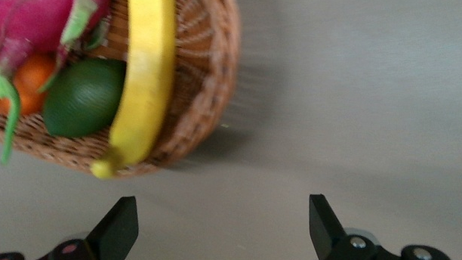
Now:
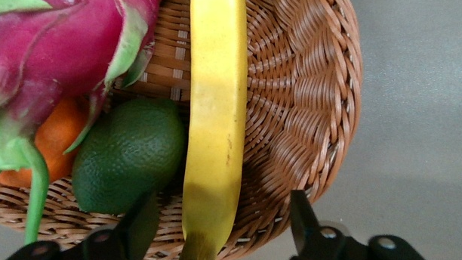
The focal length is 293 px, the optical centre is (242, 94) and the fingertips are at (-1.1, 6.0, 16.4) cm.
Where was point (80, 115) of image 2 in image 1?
[49, 66]
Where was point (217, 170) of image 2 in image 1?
[139, 111]
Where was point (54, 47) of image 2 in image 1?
[25, 17]
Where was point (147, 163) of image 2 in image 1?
[93, 103]
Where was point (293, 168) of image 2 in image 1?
[195, 114]
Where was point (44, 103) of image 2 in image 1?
[19, 55]
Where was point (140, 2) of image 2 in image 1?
out of view
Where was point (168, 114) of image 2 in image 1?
[112, 70]
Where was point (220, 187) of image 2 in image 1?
[140, 122]
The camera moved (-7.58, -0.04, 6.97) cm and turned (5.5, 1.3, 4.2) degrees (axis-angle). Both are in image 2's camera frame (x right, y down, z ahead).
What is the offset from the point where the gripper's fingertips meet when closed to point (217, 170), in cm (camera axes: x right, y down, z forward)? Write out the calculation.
Same point in image 1: (139, 111)
Lens distortion: small
Without the rotation = (139, 111) rotated by (-5.5, -1.3, -4.2) degrees = (133, 148)
Parallax in x = 133 − 217 = -84 px
Pixels from centre = 133 − 242 = -109 px
Depth = (focal length × move right − pixels from centre × move ahead) ÷ parallax = (293 × (-7.58) − (-109) × 6.97) ÷ (-84) = (-2220.94 − (-759.73)) ÷ (-84) = -1461.21 ÷ (-84) = 17.4 cm
Right of the camera = (x − centre x) × depth ÷ focal length = (217 − 242) × 17.4 ÷ 293 = -1.5 cm
Down from the camera = (y − centre y) × depth ÷ focal length = (170 − 94) × 17.4 ÷ 293 = 4.5 cm
From the fingertips = (right, down, depth) − fingertips = (-1.5, 4.5, 17.4) − (-1.1, 6.0, 16.4) = (-0.4, -1.5, 1.0) cm
Would the fingertips close on that exact spot? maybe
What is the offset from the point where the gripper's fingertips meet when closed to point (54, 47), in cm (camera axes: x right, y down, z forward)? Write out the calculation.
Same point in image 1: (25, 17)
Lens distortion: small
Without the rotation = (25, 17) rotated by (-5.5, -1.3, -4.2) degrees = (14, 62)
Parallax in x = 14 − 54 = -40 px
Pixels from centre = 14 − 242 = -228 px
Depth = (focal length × move right − pixels from centre × move ahead) ÷ parallax = (293 × (-7.58) − (-228) × 6.97) ÷ (-40) = (-2220.94 − (-1589.16)) ÷ (-40) = -631.78 ÷ (-40) = 15.8 cm
Right of the camera ≈ -10.3 cm
Down from the camera ≈ -2.6 cm
From the fingertips = (right, down, depth) − fingertips = (-10.3, -2.6, 15.8) − (-1.1, 6.0, 16.4) = (-9.2, -8.6, -0.6) cm
Would the fingertips close on that exact spot? no
